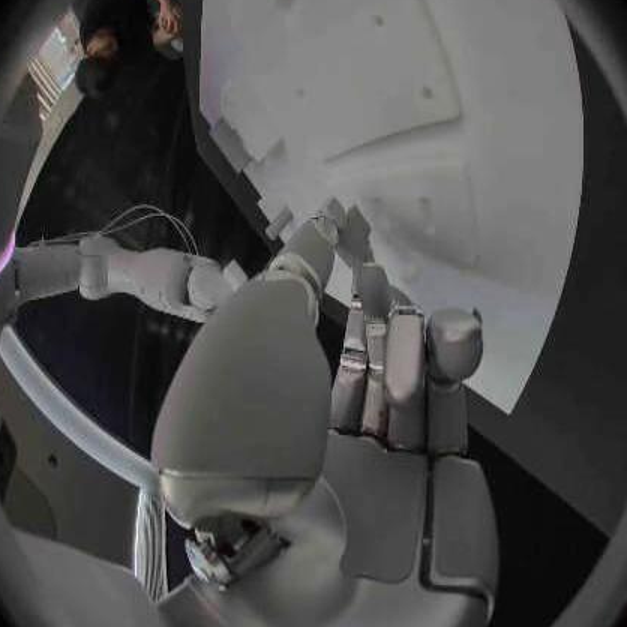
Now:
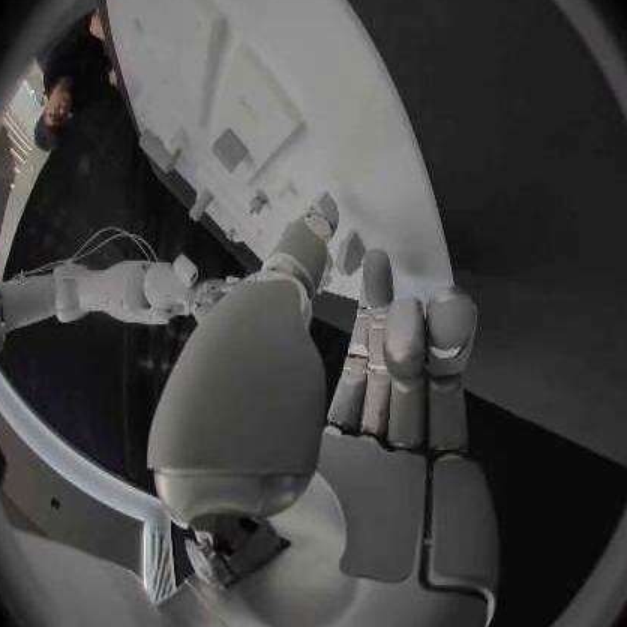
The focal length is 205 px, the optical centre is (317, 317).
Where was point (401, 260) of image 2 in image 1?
[489, 361]
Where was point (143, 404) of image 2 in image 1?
[152, 373]
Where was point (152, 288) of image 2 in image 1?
[197, 289]
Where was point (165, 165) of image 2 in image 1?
[240, 166]
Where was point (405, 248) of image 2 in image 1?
[498, 357]
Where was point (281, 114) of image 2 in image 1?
[465, 244]
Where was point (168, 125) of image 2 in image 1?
[261, 128]
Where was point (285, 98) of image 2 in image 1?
[474, 230]
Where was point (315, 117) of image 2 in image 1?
[489, 260]
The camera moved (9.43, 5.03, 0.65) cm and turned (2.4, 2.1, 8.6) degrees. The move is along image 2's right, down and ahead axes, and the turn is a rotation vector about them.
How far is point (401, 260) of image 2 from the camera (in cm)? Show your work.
Same point in image 1: (489, 361)
Lens distortion: too large to triangulate
Depth by eye ≈ 14.8 cm
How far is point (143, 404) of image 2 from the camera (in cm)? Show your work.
Same point in image 1: (152, 373)
Lens distortion: too large to triangulate
Depth by eye ≈ 117.7 cm
